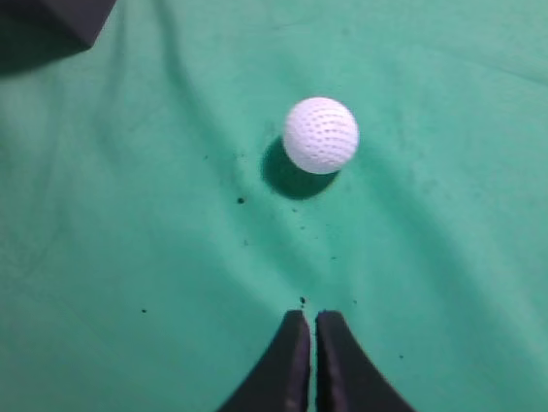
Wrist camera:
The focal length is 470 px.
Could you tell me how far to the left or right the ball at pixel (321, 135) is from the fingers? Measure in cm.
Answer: 1cm right
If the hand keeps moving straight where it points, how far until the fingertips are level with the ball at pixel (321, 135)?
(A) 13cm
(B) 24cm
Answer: A
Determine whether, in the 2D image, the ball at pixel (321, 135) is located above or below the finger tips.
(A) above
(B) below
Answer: A
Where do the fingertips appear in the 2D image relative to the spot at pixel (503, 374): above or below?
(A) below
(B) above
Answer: B
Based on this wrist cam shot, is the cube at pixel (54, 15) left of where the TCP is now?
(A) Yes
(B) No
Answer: A
